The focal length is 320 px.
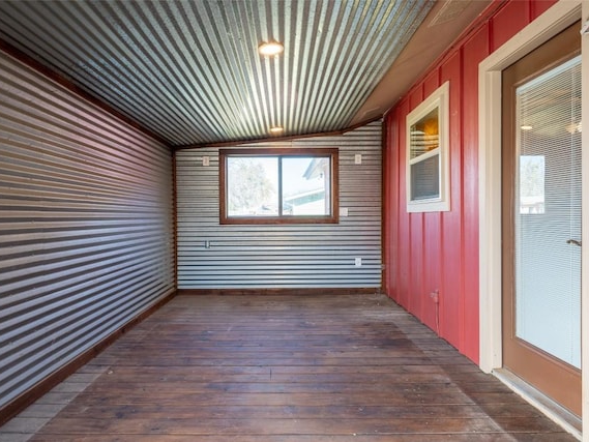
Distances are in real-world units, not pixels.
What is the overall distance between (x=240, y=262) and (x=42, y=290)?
2.83 m

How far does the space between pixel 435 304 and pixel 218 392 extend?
2201 mm

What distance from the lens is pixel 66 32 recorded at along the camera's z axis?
5.90ft

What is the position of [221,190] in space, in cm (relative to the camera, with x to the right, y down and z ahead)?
(-112, -45, 480)

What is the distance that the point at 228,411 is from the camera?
6.36 feet

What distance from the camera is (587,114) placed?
1554 mm

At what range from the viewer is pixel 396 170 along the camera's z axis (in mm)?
4178

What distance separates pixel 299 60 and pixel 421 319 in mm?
2867

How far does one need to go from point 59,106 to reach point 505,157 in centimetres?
324

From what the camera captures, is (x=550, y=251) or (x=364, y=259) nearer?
(x=550, y=251)

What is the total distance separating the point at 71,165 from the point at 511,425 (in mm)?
3428

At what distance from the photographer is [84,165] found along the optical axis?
2642mm

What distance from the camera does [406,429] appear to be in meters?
1.80

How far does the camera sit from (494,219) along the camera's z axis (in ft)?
7.69

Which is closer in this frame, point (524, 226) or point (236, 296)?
point (524, 226)

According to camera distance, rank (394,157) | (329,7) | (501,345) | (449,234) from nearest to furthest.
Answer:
(329,7) → (501,345) → (449,234) → (394,157)

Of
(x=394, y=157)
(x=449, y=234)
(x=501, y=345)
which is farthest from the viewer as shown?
(x=394, y=157)

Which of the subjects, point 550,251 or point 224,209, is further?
point 224,209

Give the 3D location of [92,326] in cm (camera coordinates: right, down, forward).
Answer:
(-174, 91, 269)

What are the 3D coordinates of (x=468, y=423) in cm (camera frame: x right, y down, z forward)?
(98, 115, 184)

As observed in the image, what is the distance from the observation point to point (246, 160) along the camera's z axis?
4.91 meters

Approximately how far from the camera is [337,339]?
309 centimetres

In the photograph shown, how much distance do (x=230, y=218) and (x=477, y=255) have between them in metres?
3.35
